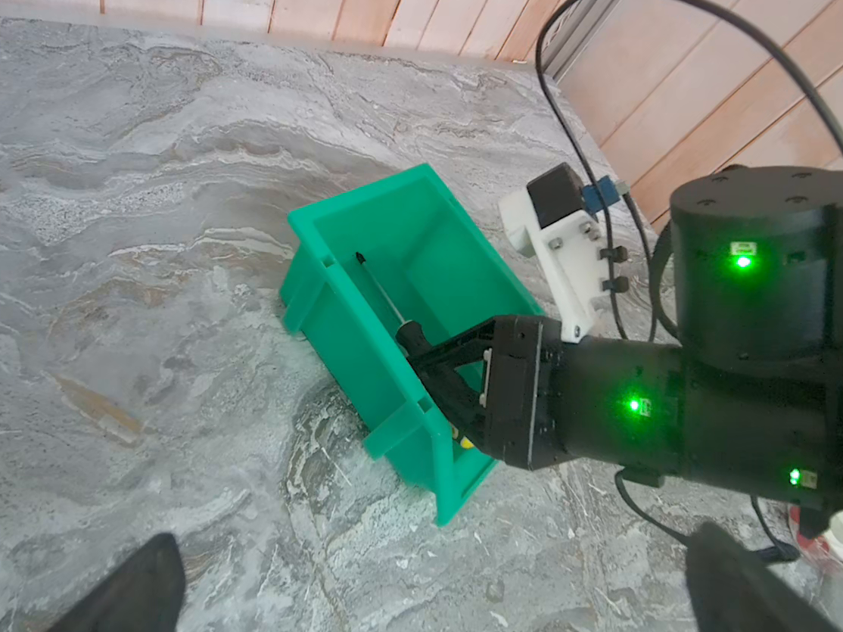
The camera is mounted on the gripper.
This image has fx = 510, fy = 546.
from the fingertips, is the green bin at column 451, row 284 under 500 millimetres away

yes

